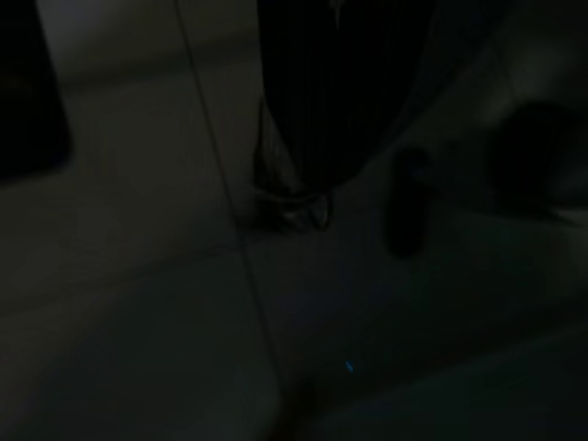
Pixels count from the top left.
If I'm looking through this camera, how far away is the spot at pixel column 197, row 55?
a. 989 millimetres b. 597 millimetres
b

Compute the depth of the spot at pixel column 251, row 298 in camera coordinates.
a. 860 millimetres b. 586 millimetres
b

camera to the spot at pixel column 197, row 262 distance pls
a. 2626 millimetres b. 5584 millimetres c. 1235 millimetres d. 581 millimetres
d

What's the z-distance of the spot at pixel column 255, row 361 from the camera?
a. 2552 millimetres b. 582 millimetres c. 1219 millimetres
b

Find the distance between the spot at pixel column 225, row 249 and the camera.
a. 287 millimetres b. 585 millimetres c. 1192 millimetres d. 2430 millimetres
b

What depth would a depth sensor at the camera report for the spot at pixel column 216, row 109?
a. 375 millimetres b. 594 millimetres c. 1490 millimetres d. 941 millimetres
b

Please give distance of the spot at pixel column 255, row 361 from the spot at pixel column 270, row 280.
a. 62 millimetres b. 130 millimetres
b

